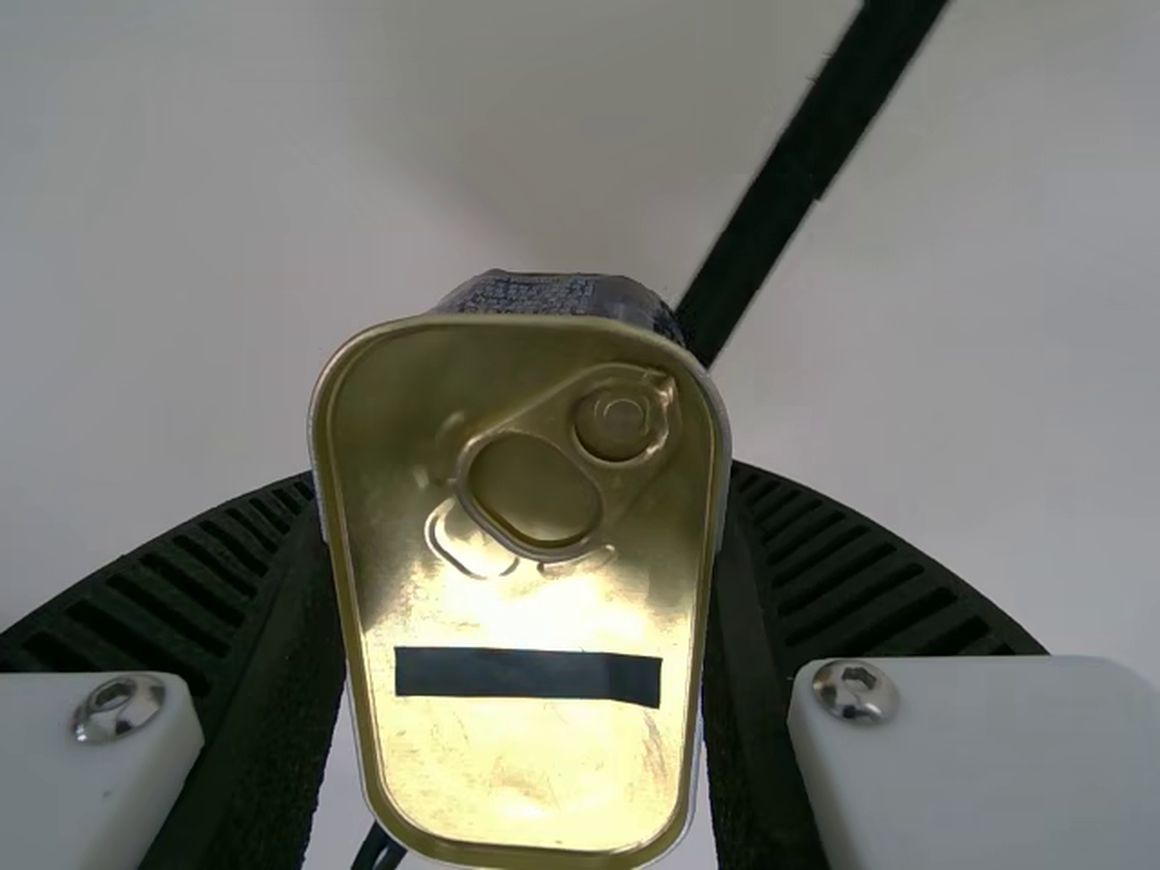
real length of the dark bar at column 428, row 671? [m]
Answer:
0.038 m or so.
